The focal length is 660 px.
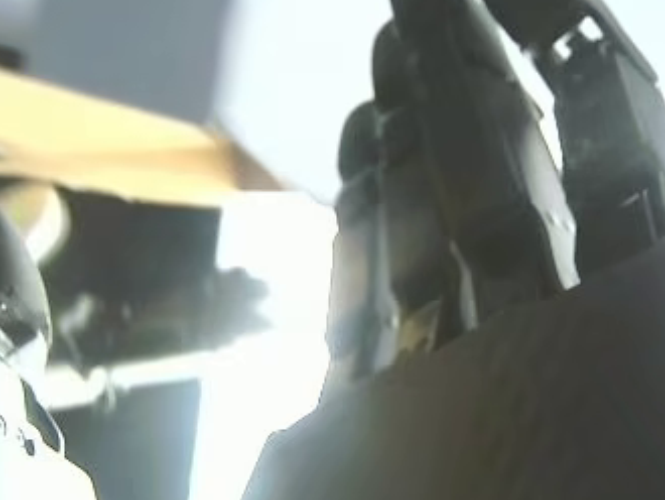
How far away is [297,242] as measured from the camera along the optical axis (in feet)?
1.919

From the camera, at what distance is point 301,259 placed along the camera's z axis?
1.902 ft

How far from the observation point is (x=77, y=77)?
0.301 m

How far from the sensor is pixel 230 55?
216 mm

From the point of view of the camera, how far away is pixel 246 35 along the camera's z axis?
21.8 centimetres
